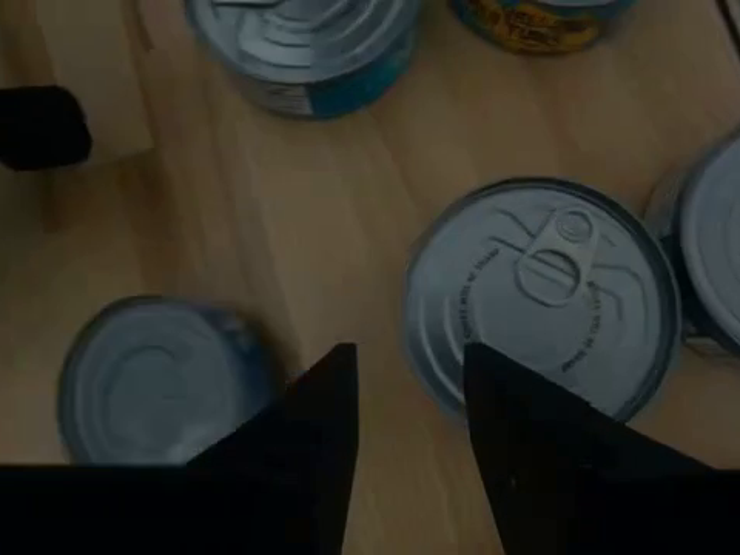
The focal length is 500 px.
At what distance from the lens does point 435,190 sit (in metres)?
0.201

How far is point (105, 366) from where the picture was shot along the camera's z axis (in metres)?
0.176

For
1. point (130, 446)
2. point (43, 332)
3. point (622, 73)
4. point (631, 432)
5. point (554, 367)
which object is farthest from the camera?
point (43, 332)

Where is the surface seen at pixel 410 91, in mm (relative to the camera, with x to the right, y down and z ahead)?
(17, -77, 207)

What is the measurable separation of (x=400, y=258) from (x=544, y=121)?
0.265 ft

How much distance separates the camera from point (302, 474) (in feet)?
0.186

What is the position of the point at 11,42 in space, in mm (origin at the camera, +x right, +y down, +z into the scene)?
(-194, -127, 264)

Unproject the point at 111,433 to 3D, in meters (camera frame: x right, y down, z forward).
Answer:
(-0.091, 0.055, 0.173)

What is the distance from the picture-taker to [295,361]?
0.198 metres

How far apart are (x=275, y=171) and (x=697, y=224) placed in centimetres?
15.1

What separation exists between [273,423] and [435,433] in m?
0.133

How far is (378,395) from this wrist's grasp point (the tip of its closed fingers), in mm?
86

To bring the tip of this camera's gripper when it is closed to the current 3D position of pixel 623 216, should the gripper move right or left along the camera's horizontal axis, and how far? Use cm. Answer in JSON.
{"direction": "right", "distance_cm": 6.5}

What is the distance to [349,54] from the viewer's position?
0.560 ft

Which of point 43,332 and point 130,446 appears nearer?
point 130,446

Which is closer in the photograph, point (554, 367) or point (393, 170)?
point (554, 367)

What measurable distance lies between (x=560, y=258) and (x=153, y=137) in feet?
0.689

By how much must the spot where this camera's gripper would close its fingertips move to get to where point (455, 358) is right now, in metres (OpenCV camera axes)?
(0.017, 0.005, 0.037)

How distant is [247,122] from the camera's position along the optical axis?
0.688 feet

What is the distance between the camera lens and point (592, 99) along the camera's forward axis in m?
0.202

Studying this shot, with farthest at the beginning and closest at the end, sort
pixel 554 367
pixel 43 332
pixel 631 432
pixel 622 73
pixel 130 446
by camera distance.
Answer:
pixel 43 332 > pixel 622 73 > pixel 130 446 > pixel 554 367 > pixel 631 432

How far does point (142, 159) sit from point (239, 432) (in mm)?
227

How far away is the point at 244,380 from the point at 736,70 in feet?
0.741

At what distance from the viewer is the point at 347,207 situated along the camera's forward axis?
20.1 centimetres

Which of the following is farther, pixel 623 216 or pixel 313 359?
pixel 313 359

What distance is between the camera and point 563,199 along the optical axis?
0.147 metres

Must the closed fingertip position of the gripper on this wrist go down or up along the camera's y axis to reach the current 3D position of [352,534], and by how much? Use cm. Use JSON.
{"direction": "down", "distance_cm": 7.7}
